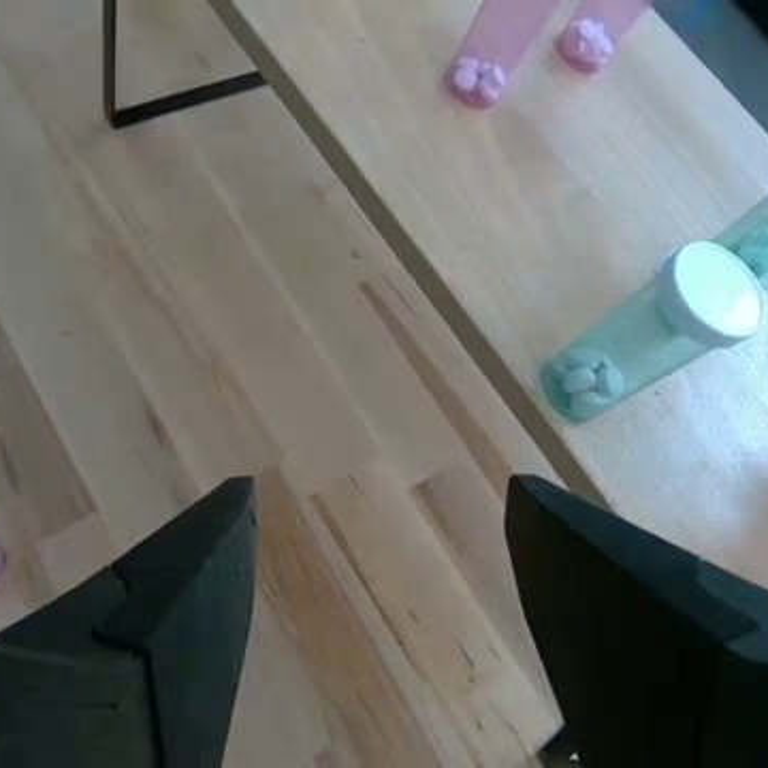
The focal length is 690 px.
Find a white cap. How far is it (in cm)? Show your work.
Position in the image: (709, 284)
Endpoints: (670, 257), (747, 333)
Size in pixels = sqrt((747 - 670)^2 + (333 - 257)^2) = 108 px
Real size ≈ 2.6 cm
Depth = focal length * real size / size in pixels = 690 * 2.6 / 108 = 16.6 cm
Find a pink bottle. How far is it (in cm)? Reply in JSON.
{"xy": [491, 67], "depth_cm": 26.4}
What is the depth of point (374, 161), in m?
0.233
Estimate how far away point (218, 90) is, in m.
0.420
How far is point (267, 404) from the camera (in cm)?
34.9
